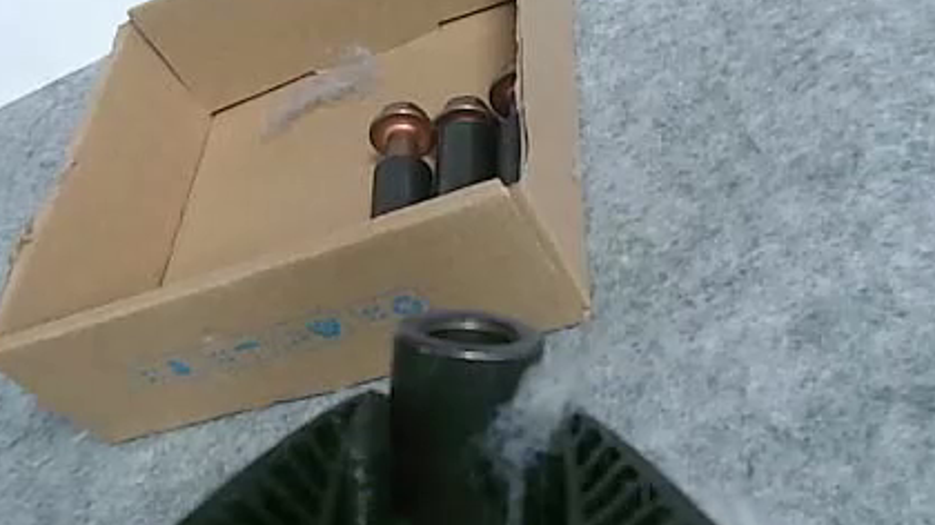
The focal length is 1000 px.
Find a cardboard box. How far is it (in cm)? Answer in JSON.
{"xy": [286, 332], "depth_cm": 24.2}
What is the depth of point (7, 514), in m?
0.289
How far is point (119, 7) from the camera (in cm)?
45.6
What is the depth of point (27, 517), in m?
0.284
